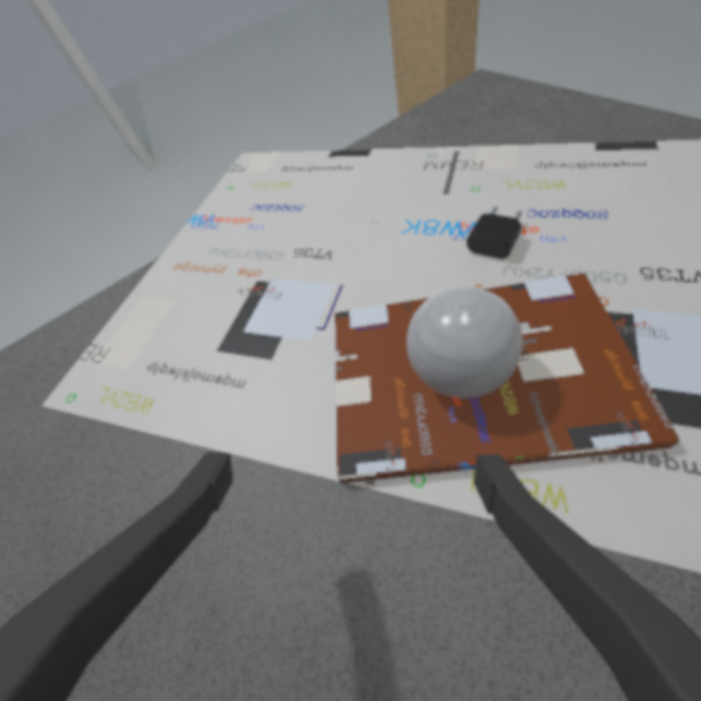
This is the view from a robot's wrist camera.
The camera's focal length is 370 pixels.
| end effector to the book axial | 2.1 in |
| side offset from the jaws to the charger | right by 3.9 in |
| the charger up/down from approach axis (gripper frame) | up by 3.4 in |
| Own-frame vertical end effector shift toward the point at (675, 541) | down |
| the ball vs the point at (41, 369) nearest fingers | the ball |
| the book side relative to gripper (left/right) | right |
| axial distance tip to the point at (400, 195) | 9.9 in |
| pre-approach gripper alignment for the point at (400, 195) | right by 1.6 in / up by 4.7 in |
